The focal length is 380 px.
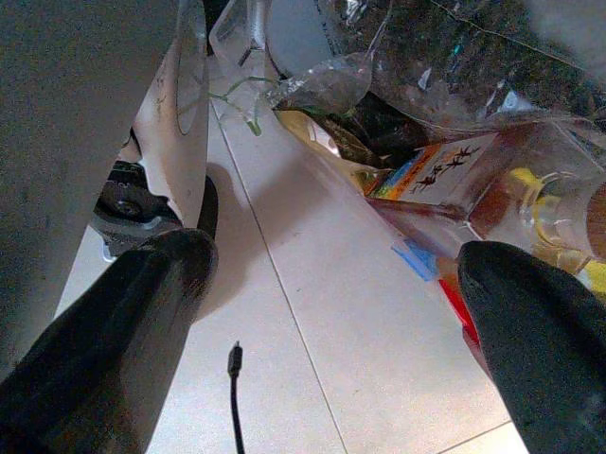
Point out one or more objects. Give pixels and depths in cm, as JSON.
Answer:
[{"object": "tiled floor", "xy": [312, 313], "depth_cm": 53.3}]

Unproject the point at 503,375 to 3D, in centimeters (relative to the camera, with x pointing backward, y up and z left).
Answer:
(-8.3, -3.3, -4.3)

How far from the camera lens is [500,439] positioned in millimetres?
531

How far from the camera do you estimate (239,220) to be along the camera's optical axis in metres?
0.543

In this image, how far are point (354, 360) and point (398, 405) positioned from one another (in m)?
0.087

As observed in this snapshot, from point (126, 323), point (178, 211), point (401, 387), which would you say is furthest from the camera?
point (401, 387)

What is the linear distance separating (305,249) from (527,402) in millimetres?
469

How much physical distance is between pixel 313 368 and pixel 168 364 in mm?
490

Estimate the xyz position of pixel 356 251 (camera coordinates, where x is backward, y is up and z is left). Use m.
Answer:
(-0.540, -0.040, -0.075)

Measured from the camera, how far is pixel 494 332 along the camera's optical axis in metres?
0.084

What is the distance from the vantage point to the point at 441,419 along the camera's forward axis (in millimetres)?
532

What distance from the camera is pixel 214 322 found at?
1.729ft

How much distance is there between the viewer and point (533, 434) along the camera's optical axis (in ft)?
0.241

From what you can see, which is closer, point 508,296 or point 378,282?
point 508,296

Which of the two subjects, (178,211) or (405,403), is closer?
(178,211)

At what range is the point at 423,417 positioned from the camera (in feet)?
1.742

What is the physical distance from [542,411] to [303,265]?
472mm

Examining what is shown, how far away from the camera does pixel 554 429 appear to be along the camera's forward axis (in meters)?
0.067
